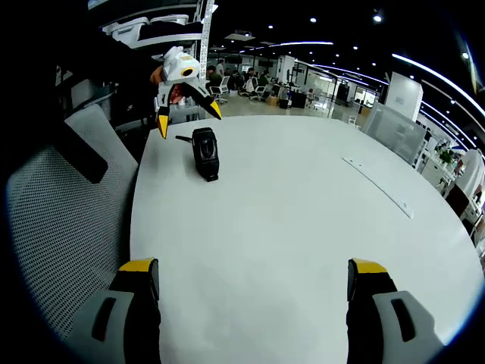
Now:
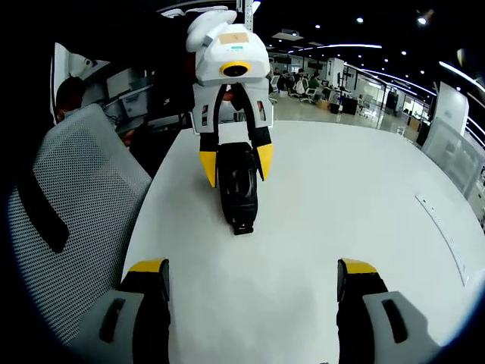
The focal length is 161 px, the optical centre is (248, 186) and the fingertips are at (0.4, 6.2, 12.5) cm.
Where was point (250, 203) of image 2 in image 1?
[214, 160]
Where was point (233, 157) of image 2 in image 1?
[203, 136]
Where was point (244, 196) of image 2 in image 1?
[210, 155]
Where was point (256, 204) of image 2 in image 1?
[218, 161]
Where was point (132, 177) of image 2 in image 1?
[125, 163]
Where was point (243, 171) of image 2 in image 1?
[210, 140]
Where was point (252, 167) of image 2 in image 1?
[214, 139]
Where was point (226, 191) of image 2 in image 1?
[200, 153]
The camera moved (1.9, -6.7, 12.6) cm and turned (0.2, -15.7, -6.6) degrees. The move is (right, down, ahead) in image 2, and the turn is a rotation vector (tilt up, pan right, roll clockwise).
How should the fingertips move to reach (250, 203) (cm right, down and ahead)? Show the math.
Same point in image 1: (214, 160)
Lens distortion: small
With the camera's turn undone = (214, 160) rotated by (-0.2, 15.7, 6.6) degrees = (262, 160)
Disparity in y = 160 - 203 = -43 px
Pixels from centre = 160 - 186 = -26 px
Depth = (focal length * move down - pixels from centre * move ahead) / disparity = (161 * (-6.7) - (-26) * 12.6) / (-43) = (-1078.7 - (-327.6)) / (-43) = -751.1 / (-43) = 17.5 cm
Right of the camera = (x - centre x) * depth / focal length = (250 - 248) * 17.5 / 161 = 0.2 cm
Down from the camera = (y - centre y) * depth / focal length = (203 - 186) * 17.5 / 161 = 1.8 cm
From the fingertips = (right, down, depth) - fingertips = (0.2, 1.8, 17.5) - (0.4, 6.2, 12.5) = (-0.2, -4.4, 5.0) cm
Between the fingers? no
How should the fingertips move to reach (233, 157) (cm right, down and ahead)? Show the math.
Same point in image 1: (203, 136)
Lens distortion: too large to triangulate
Depth ~ 17.5 cm
Right of the camera = (x - centre x) * depth / focal length = (233 - 248) * 17.5 / 161 = -1.6 cm
Down from the camera = (y - centre y) * depth / focal length = (157 - 186) * 17.5 / 161 = -3.2 cm
From the fingertips = (right, down, depth) - fingertips = (-1.6, -3.2, 17.5) - (0.4, 6.2, 12.5) = (-2.0, -9.4, 5.0) cm
Between the fingers? no
